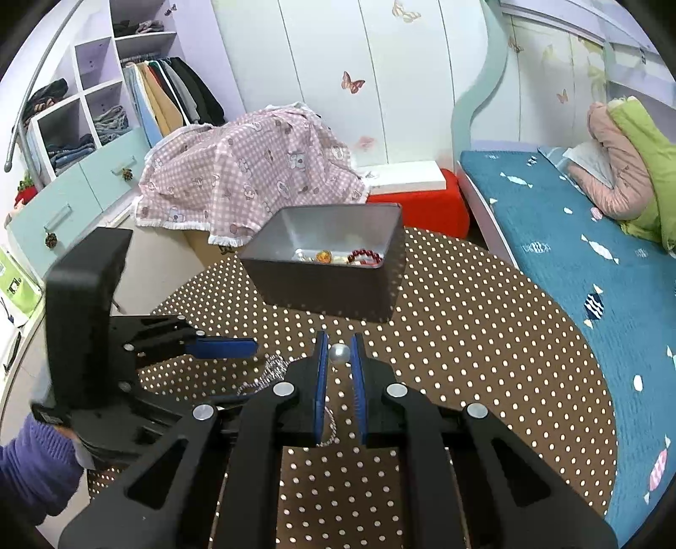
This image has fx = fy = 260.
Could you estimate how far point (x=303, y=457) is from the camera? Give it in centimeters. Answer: The camera is 15.6 cm from point (x=303, y=457).
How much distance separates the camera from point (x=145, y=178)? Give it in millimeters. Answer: Close to 795 mm.
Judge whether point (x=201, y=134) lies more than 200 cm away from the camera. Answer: No.
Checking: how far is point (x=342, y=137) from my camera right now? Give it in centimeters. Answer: I'd say 130.6 cm.
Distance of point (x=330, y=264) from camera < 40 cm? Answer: Yes.
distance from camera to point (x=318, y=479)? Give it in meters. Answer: 0.141 m or so.
